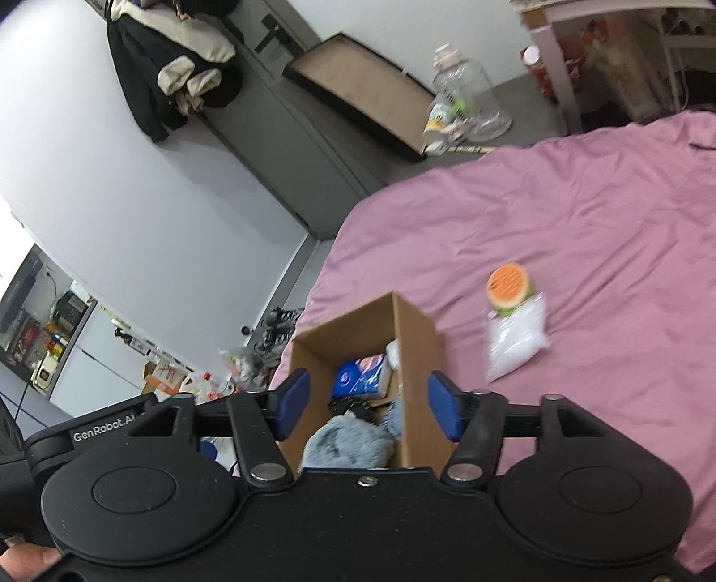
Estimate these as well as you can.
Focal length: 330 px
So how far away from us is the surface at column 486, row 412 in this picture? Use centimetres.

8.1

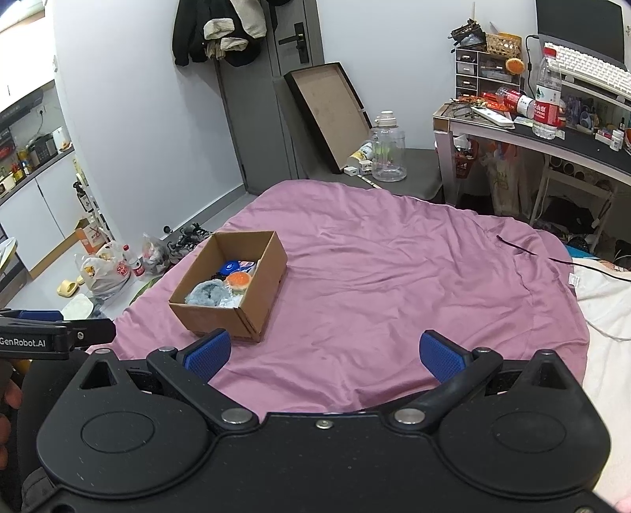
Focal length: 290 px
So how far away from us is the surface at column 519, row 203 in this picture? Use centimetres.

84.0

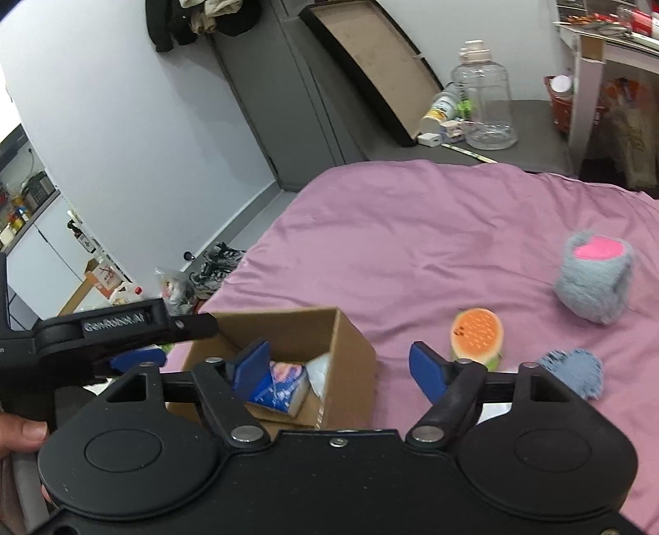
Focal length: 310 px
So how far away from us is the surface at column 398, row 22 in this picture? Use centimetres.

68.9

